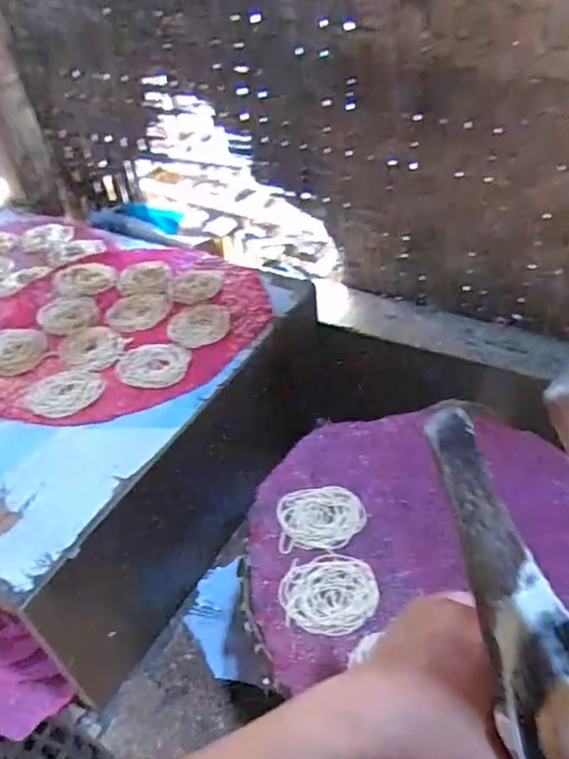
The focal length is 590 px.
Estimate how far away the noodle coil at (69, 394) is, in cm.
64.4
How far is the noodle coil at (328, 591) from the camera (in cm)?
49.5
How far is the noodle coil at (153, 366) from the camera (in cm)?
66.8
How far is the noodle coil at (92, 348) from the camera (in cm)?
69.9
